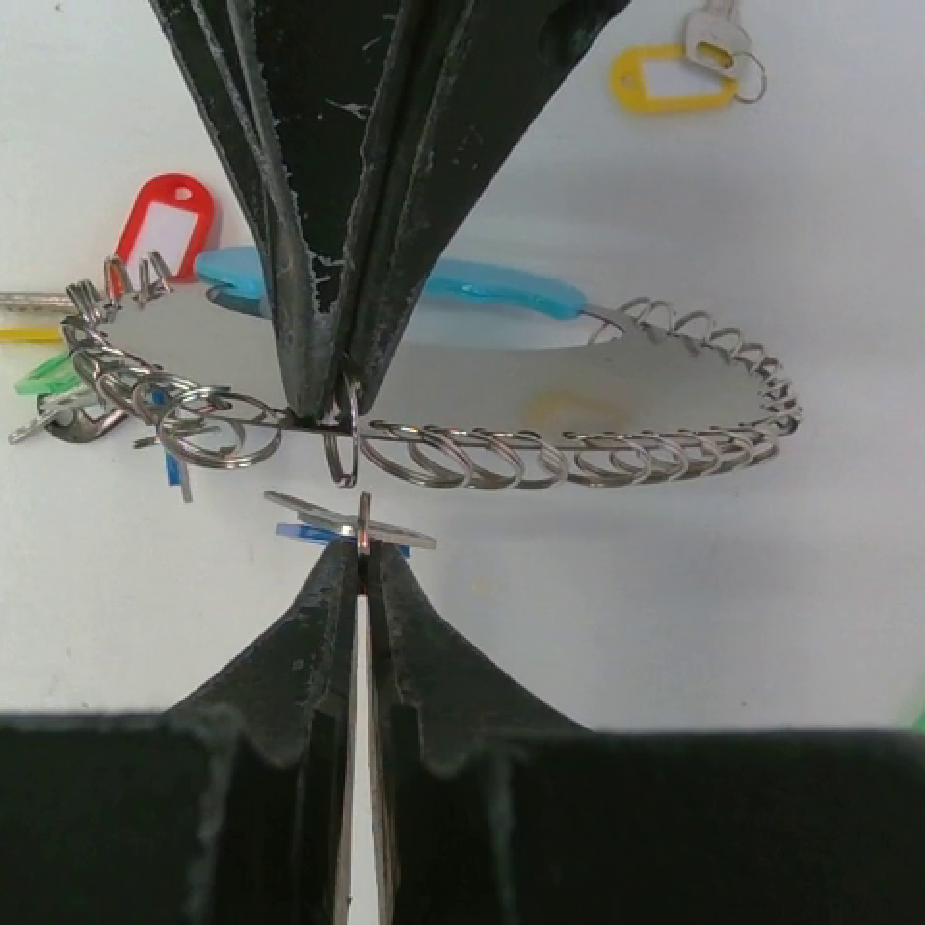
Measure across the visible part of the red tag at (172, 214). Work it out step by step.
True span ≈ 2.5 cm
Edges: (158, 253), (188, 175)
Apparent span = √((188 - 158)² + (253 - 175)²) = 84 px
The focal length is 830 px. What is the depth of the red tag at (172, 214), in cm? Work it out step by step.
Depth = focal length × true span / apparent span = 830 × 2.5 / 84 = 24.7 cm
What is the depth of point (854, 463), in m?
0.297
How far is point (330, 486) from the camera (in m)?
0.253
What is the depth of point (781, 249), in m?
0.291
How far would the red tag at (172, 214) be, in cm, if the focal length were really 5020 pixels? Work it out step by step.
Depth = focal length × true span / apparent span = 5020 × 2.5 / 84 = 149.4 cm
